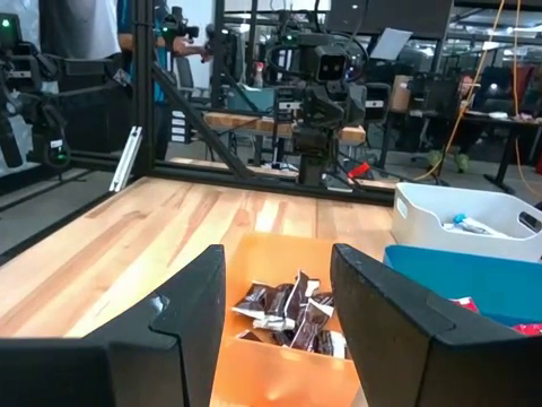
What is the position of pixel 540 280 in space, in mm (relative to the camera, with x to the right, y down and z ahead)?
(298, 86, 417)

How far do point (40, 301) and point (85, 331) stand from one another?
0.249 feet

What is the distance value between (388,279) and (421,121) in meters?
4.067

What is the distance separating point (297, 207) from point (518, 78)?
3987 mm

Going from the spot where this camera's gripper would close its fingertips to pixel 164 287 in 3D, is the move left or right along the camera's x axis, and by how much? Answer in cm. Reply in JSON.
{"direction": "left", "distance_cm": 2.7}

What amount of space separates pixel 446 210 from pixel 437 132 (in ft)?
11.498

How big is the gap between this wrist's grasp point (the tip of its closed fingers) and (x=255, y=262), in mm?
325

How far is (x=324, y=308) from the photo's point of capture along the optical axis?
13.74 inches

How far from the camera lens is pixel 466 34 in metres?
3.607

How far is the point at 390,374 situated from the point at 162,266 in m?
0.412

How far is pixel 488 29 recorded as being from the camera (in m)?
3.593

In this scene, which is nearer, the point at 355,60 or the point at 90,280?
the point at 90,280

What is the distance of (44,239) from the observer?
1.595 ft

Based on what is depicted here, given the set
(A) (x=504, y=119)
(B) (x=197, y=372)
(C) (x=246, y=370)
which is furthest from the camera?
(A) (x=504, y=119)

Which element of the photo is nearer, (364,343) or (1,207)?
(364,343)

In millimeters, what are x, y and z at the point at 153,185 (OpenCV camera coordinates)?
(-239, -35, 733)

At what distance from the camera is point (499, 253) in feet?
1.692

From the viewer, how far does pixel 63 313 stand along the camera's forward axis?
35.0cm

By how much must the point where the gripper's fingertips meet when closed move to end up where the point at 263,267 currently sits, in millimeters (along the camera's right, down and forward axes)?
(-15, 57, 322)

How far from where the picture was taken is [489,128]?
149.54 inches

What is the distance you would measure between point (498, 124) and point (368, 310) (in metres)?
4.382

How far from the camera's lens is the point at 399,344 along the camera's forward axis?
0.071 m

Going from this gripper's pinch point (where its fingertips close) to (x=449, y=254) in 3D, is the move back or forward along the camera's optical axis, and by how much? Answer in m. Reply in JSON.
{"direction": "forward", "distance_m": 0.310}

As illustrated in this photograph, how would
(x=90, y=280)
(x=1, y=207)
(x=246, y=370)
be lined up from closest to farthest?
1. (x=246, y=370)
2. (x=90, y=280)
3. (x=1, y=207)

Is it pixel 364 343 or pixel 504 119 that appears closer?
pixel 364 343

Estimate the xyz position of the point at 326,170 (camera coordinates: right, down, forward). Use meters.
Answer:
(0.117, -0.071, 0.784)

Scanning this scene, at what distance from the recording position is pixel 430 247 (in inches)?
20.51
